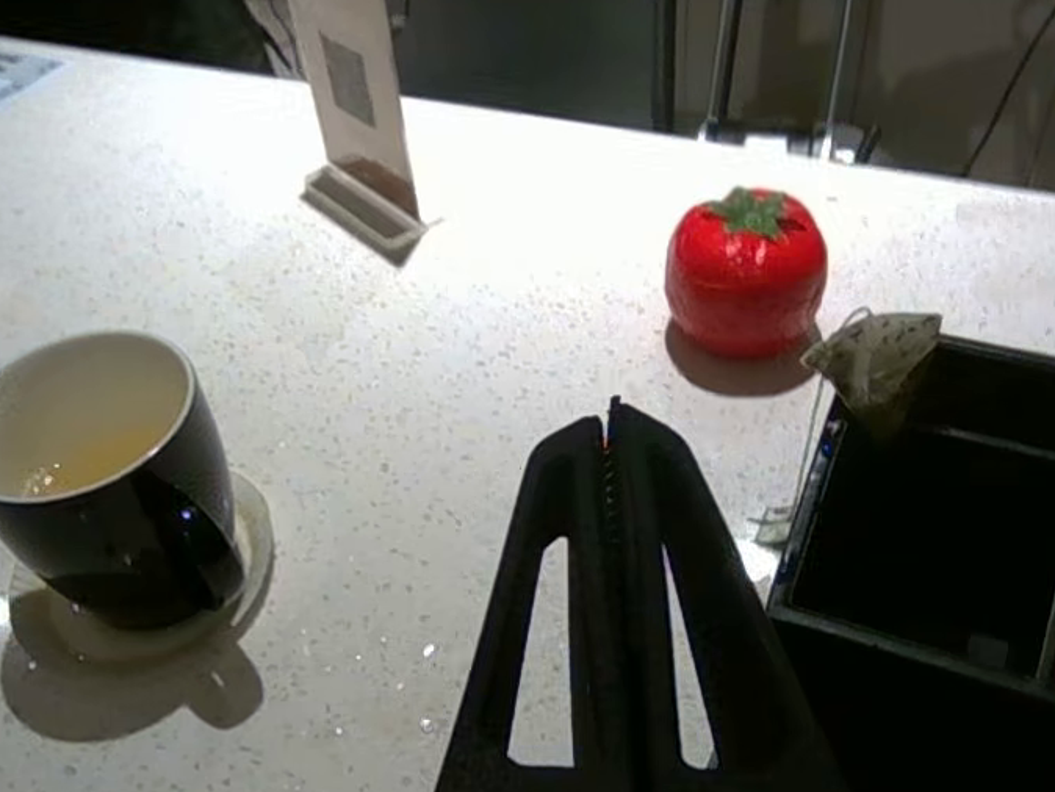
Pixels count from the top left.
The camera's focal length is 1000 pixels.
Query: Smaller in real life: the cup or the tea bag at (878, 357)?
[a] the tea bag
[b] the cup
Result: a
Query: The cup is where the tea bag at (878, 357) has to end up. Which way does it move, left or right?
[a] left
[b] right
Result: a
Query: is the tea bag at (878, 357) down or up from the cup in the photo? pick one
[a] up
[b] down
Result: a
